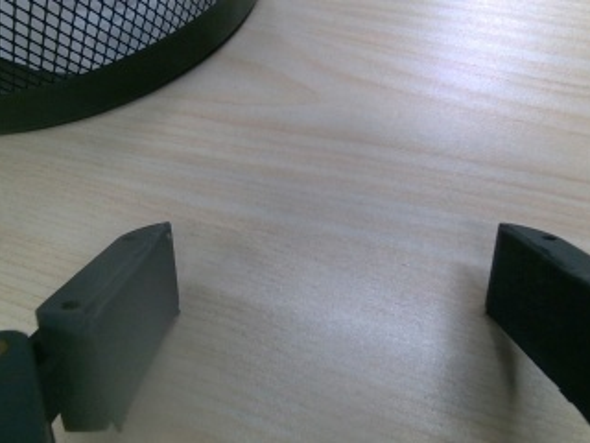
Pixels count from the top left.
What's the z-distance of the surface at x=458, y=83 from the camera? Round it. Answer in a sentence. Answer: The camera sees the surface at x=458, y=83 at a depth of 19 centimeters.
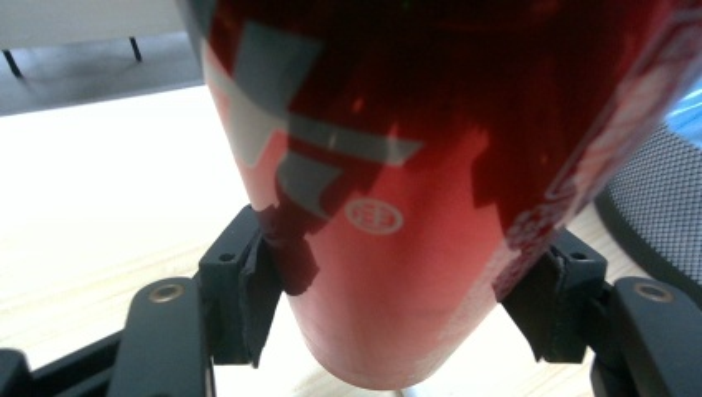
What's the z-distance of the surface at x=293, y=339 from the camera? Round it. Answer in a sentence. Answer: The camera sees the surface at x=293, y=339 at a depth of 18 centimeters.
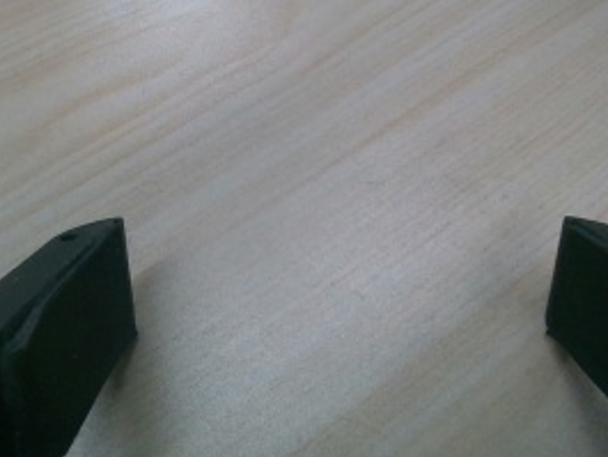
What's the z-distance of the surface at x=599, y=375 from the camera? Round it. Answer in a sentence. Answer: The camera sees the surface at x=599, y=375 at a depth of 8 centimeters.
